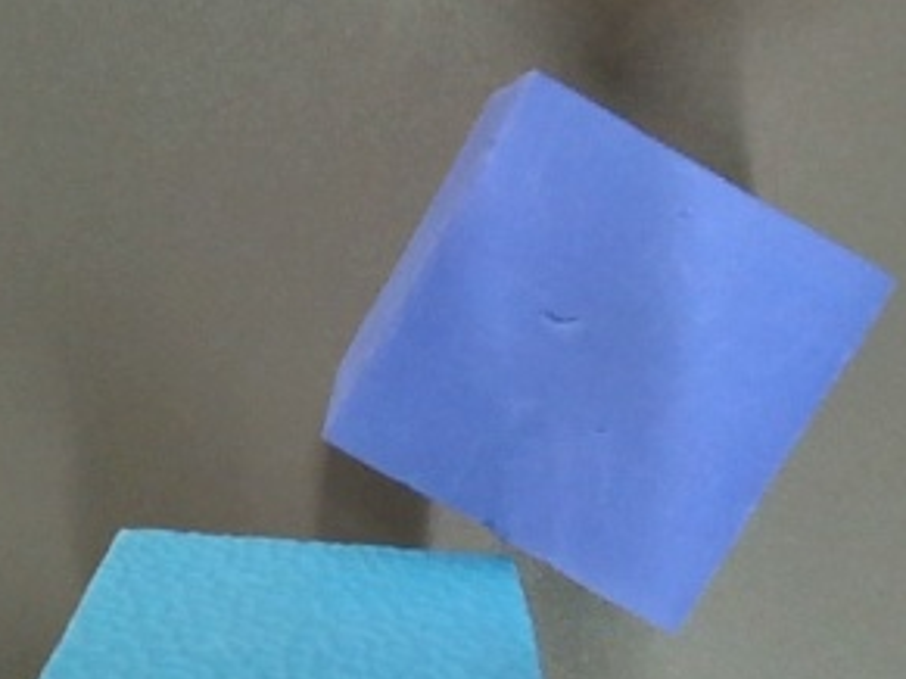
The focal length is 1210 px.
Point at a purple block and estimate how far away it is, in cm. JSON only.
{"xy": [602, 344], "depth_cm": 17.1}
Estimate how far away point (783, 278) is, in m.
0.17
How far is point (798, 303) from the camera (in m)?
0.17
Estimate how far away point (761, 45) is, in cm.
22.2
